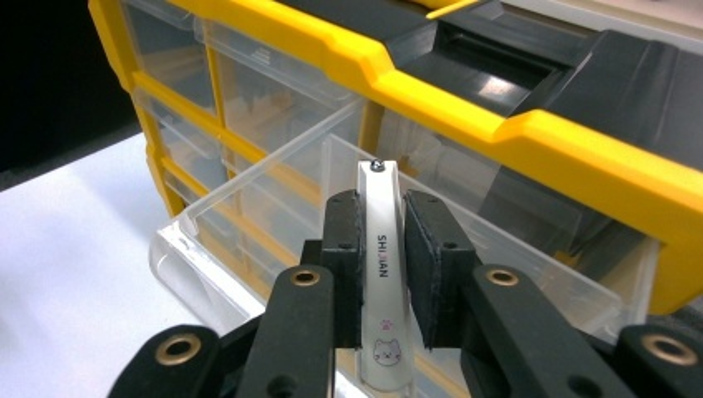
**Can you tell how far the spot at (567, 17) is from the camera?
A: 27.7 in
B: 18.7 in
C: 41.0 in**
C

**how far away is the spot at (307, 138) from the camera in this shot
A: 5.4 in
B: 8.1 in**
A

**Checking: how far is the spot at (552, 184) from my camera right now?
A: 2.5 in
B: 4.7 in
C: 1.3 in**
B

